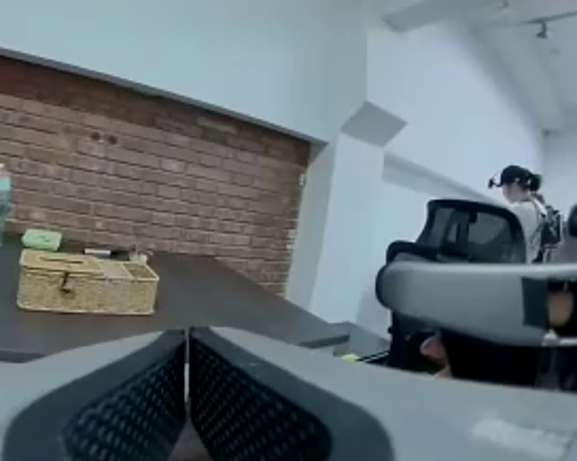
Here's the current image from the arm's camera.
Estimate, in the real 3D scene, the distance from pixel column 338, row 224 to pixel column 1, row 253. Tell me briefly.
The distance of pixel column 338, row 224 from pixel column 1, row 253 is about 153.1cm.
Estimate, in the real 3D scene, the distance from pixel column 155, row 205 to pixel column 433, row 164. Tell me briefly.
The distance of pixel column 155, row 205 from pixel column 433, row 164 is about 212.0cm.
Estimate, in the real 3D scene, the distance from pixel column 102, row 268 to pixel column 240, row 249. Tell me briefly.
The distance of pixel column 102, row 268 from pixel column 240, row 249 is about 98.3cm.
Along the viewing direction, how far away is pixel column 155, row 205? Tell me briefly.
Measured from the camera, pixel column 155, row 205 is 129.6cm away.
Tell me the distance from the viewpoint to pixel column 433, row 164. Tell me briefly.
Pixel column 433, row 164 sits 248.9cm from the camera.
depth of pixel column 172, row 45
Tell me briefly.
The z-distance from the camera to pixel column 172, row 45 is 107.7cm.
